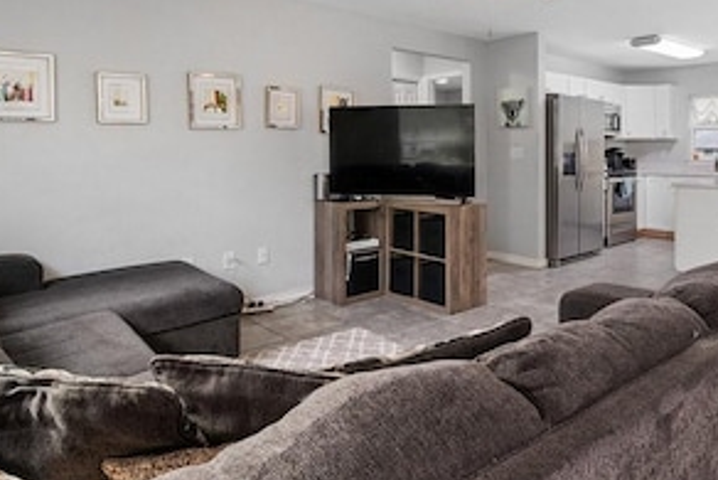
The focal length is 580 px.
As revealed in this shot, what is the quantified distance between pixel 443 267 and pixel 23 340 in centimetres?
246

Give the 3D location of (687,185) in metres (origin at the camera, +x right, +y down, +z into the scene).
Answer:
(3.07, -0.48, 4.83)

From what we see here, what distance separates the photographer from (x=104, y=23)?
3885mm

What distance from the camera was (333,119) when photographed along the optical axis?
4.63m

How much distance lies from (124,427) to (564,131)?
5301mm

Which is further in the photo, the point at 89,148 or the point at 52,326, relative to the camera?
the point at 89,148

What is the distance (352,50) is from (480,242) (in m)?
1.99

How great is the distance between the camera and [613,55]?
6.14m

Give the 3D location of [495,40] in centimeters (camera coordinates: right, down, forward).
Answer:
(146, -210, 571)

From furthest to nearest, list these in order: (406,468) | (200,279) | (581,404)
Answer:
(200,279)
(581,404)
(406,468)

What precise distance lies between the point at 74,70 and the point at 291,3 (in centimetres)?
154

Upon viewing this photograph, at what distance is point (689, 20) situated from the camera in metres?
4.30

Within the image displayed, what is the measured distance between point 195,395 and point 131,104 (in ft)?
11.1

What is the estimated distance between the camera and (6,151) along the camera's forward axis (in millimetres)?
3753

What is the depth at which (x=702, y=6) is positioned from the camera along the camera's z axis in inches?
151

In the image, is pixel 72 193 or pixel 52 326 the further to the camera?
pixel 72 193

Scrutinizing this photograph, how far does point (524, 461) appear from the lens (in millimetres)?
806

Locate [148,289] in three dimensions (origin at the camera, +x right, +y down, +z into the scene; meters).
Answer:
(-1.01, 0.21, 3.43)

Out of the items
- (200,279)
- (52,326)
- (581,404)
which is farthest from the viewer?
(200,279)

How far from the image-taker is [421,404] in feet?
2.66

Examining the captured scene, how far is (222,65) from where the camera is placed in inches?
170

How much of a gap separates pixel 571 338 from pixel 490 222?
209 inches
